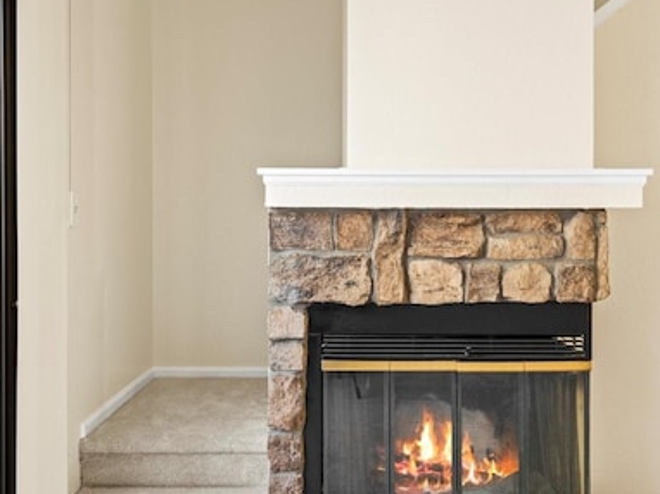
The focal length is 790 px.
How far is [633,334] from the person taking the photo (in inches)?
122

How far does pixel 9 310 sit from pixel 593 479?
88.7 inches

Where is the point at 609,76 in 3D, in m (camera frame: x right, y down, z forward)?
(1.08, -0.66, 3.05)

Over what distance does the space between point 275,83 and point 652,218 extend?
194 centimetres

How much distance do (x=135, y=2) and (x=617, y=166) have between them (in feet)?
7.43

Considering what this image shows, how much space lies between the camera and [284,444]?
2.61m

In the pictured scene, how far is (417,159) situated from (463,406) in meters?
0.84

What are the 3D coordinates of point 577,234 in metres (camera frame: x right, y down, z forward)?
(0.82, -0.04, 2.61)

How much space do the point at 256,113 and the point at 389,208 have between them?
5.40 ft

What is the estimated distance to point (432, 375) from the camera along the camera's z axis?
2637 millimetres

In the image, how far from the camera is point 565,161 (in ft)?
8.66

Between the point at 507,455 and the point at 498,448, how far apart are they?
37 millimetres

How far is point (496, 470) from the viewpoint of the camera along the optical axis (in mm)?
2653

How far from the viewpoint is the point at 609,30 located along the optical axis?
9.99ft

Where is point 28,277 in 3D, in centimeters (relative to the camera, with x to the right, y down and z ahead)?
(-89, 9, 233)

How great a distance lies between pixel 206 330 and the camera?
4.06 meters

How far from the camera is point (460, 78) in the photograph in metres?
2.63

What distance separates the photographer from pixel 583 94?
2.63 meters

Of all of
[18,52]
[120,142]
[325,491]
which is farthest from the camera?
[120,142]

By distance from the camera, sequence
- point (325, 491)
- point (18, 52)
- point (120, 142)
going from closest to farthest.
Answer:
point (18, 52), point (325, 491), point (120, 142)

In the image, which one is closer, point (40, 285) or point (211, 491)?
point (40, 285)

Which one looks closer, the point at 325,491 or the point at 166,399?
the point at 325,491

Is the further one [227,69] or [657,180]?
[227,69]
